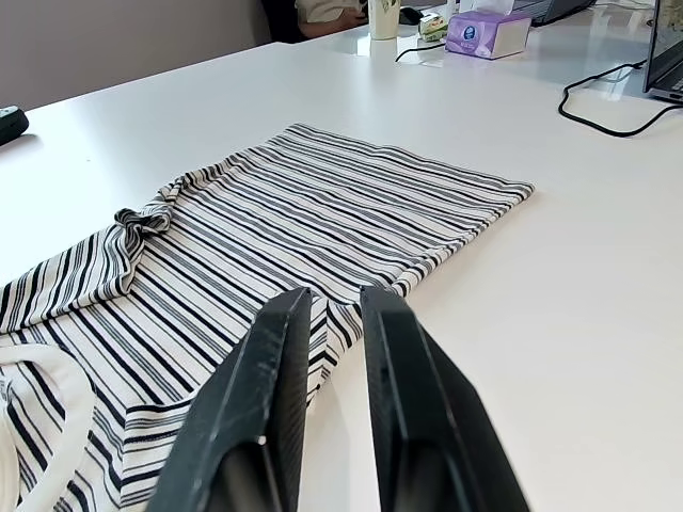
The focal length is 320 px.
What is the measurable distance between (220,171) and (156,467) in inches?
12.49

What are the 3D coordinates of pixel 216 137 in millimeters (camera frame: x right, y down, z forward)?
(-179, -200, 471)

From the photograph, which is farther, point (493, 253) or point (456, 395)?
point (493, 253)

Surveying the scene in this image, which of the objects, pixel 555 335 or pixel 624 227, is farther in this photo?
pixel 624 227

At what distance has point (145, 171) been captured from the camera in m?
0.418

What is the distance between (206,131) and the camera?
1.600ft

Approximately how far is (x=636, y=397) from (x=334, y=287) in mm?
189

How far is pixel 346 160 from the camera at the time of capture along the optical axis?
383mm

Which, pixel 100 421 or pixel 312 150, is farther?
pixel 312 150

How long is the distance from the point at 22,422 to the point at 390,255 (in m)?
0.260

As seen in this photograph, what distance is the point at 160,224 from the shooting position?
305mm

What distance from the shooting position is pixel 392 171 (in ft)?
1.166

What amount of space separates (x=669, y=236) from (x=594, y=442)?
0.196 m

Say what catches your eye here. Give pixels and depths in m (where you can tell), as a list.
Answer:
- tissue pack (488,32): 0.595 m
- black cable (618,133)

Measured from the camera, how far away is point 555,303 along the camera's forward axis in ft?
0.725

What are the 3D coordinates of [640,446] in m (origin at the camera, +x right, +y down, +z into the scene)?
(0.151, 0.086, 0.159)

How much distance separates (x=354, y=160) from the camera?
381 millimetres

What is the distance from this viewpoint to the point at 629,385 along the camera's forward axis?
0.180 meters
